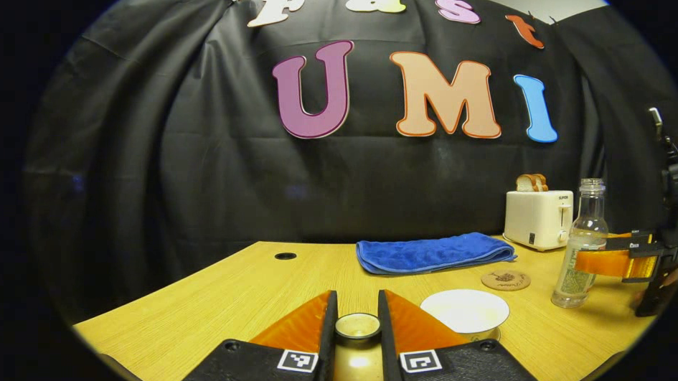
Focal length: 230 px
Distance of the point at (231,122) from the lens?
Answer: 64.9 centimeters
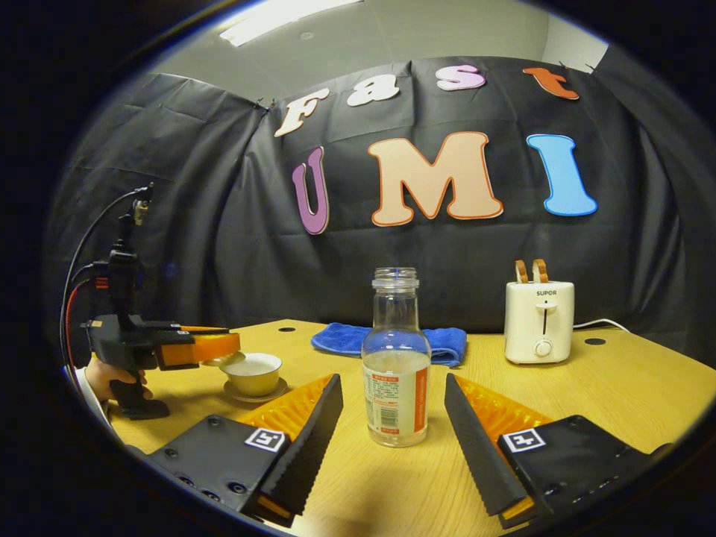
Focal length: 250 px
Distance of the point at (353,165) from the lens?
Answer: 70.2 centimeters
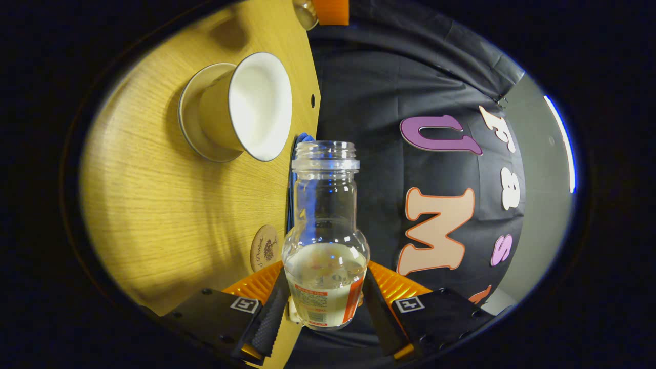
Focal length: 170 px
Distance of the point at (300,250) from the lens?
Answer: 8.8 centimeters
